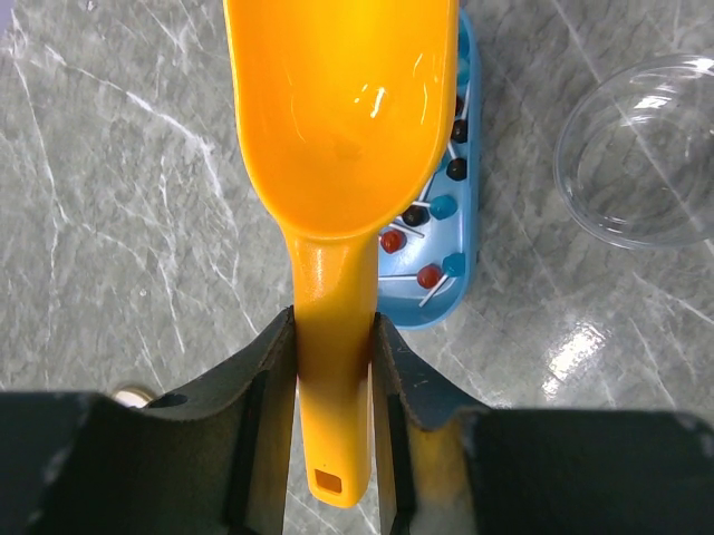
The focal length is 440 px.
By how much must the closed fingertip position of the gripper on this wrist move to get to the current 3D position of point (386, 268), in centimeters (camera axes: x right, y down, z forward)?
(2.7, -1.9, 14.8)

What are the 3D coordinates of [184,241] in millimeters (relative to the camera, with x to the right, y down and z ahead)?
(-144, -25, 367)

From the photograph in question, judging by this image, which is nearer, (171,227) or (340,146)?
(340,146)

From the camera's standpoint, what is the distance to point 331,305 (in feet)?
0.406

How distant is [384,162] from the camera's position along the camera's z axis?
0.368 feet

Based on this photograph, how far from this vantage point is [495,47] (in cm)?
25.9

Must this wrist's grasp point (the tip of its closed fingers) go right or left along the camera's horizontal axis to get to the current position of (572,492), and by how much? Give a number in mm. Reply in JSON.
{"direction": "right", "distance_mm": 21}

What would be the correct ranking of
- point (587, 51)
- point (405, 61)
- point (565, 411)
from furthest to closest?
point (587, 51) > point (405, 61) > point (565, 411)

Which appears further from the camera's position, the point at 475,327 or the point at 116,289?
the point at 116,289

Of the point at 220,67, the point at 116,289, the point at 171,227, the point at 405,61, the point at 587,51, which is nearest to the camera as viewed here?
the point at 405,61

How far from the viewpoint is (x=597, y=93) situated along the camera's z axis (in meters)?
0.243

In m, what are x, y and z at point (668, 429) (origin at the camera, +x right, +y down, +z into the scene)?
(0.024, 0.012, 0.034)

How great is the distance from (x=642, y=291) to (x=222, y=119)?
31.0cm

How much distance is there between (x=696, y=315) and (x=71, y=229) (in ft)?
1.641

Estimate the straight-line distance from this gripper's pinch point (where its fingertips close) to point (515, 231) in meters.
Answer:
0.164

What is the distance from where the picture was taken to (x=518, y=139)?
262 mm

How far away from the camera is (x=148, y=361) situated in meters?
0.401

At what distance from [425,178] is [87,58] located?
1.333ft

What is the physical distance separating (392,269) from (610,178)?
0.140m

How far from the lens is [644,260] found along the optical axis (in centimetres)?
24.5

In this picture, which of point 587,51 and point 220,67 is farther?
point 220,67

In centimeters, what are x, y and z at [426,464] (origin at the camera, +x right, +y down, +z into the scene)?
(0.9, 2.4, 5.3)

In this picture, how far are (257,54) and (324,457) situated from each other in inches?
5.02

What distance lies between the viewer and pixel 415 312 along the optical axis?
0.908ft

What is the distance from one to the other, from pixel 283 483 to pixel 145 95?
1.170 feet

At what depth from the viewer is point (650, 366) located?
0.251 m

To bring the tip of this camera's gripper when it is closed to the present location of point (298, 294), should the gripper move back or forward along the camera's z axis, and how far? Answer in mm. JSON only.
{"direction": "back", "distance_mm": 23}
